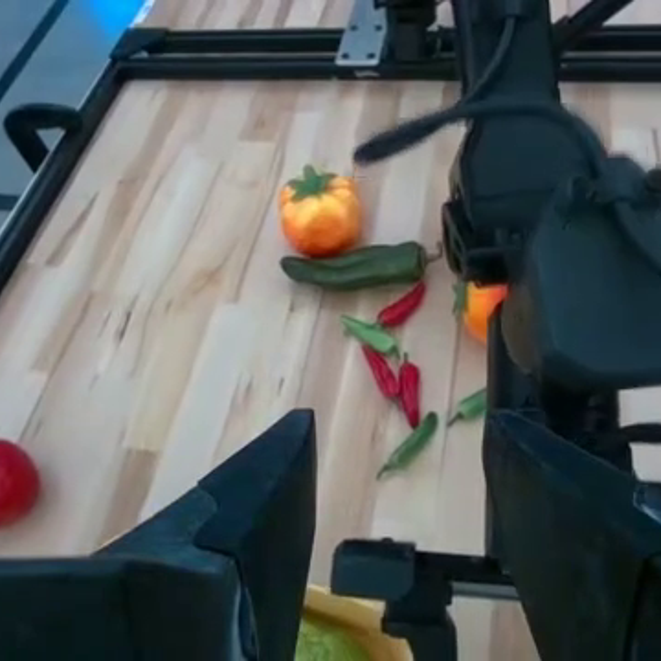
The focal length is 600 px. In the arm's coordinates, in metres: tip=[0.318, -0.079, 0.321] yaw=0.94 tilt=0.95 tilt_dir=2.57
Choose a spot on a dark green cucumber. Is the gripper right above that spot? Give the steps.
Dark green cucumber: pixel (353, 268)
Where the gripper would land: (408, 654)
Offset right in the picture ≈ -0.031 m
Offset up in the picture ≈ 0.295 m
Picture right, in the arm's axes = (cos(yaw), sin(yaw)) = (cos(0.94), sin(0.94)) = (0.590, 0.808)
Picture up, in the arm's axes = (-sin(yaw), cos(yaw)) = (-0.808, 0.590)
Move = offset right * picture right + offset up * picture up = -0.031 * (0.590, 0.808) + 0.295 * (-0.808, 0.590) = (-0.257, 0.149) m
Goal = tip + move = (0.318, -0.079) + (-0.257, 0.149) = (0.061, 0.070) m
Length of the move = sqrt((-0.257)^2 + 0.149^2) = 0.297 m
Lined up (within 0.02 m)? 0.297 >= 0.02, so no
